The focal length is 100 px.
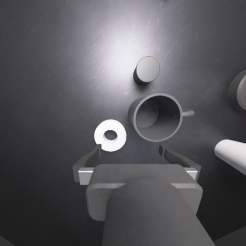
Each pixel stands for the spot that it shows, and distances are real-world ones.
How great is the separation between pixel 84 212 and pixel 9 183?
0.716 feet

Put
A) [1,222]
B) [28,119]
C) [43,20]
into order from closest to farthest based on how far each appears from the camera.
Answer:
[43,20]
[28,119]
[1,222]

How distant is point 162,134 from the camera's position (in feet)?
0.53

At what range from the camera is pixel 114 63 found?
0.20 m

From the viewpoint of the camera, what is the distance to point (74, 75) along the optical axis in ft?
0.66

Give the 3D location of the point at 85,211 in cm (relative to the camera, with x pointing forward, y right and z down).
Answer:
(26.8, -10.8, 25.7)

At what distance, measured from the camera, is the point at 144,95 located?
0.21 meters

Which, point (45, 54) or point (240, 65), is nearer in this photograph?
point (45, 54)

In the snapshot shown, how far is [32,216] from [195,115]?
0.52m

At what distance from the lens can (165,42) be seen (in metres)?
0.20

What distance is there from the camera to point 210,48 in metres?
0.20

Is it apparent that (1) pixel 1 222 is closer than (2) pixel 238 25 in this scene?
No

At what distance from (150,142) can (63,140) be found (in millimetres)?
208

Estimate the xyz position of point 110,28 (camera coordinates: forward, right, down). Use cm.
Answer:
(18.9, -2.4, -17.7)

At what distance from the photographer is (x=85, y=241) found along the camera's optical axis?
0.29 m

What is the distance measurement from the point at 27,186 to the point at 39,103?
0.749 ft

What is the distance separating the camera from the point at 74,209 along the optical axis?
26.5 cm
